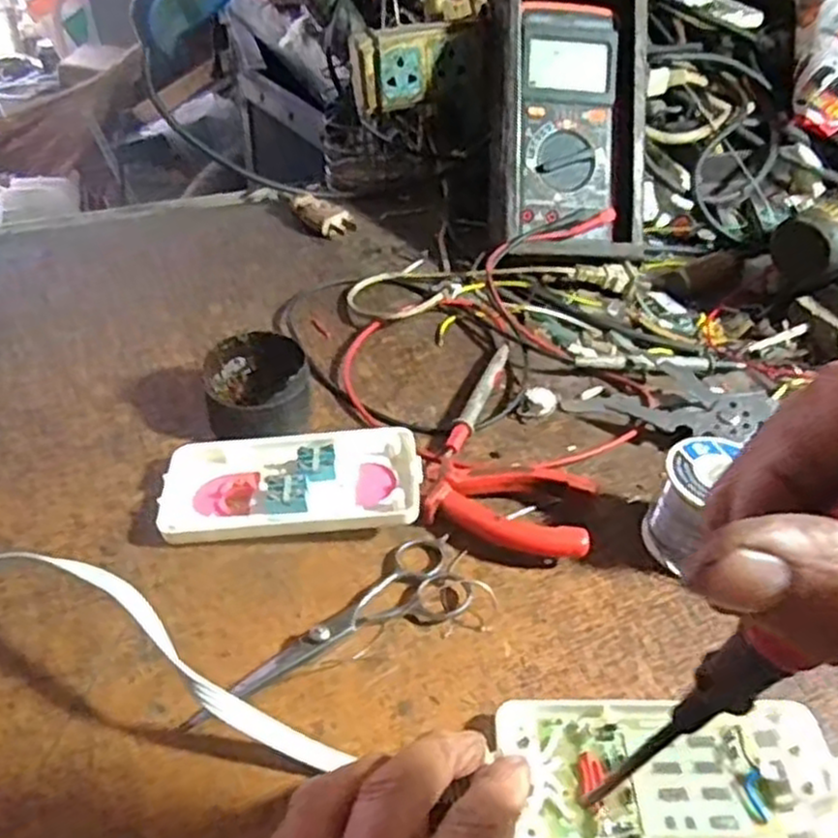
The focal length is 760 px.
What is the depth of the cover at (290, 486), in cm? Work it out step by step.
Edge pixels: (158, 497), (424, 476)
Actual size ≈ 13.5 cm
Size in pixels = sqrt((424 - 158)^2 + (497 - 476)^2) = 267 px
Depth = focal length * actual size / size in pixels = 760 * 13.5 / 267 = 38.4 cm
